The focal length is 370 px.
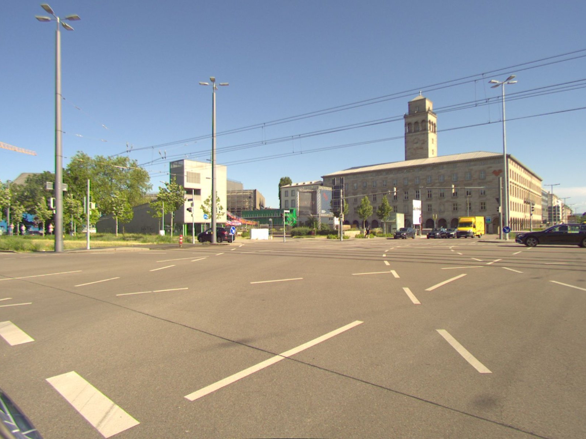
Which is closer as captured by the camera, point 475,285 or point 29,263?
point 475,285

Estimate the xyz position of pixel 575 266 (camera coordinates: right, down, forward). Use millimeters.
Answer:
(8625, 1407, 11240)

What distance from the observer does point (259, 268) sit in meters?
11.9

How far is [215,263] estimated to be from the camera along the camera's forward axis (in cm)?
1344

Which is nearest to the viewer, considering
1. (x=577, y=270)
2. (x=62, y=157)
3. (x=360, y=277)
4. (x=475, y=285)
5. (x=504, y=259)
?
(x=475, y=285)

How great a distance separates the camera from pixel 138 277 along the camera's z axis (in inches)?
403

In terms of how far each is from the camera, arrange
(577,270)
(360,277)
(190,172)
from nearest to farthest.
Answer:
(360,277) → (577,270) → (190,172)

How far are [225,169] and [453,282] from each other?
65541mm

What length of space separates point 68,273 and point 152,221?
61832 mm

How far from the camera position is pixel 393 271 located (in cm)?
1053

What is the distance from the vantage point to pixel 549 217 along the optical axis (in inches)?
2718

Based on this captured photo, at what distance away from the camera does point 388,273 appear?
10.1 m

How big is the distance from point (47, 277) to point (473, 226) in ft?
153

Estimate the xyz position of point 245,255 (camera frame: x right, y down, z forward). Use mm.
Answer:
(-2282, 1673, 17457)

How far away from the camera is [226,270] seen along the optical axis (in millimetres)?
11390

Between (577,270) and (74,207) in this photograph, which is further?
(74,207)

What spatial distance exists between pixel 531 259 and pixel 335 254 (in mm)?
7758

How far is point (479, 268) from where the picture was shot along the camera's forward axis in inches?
440

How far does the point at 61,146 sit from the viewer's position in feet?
74.4

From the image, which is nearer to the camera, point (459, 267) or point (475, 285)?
point (475, 285)

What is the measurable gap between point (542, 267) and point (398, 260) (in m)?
4.59

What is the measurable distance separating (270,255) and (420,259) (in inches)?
265

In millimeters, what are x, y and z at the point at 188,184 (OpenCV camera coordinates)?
(-18455, -5953, 64287)
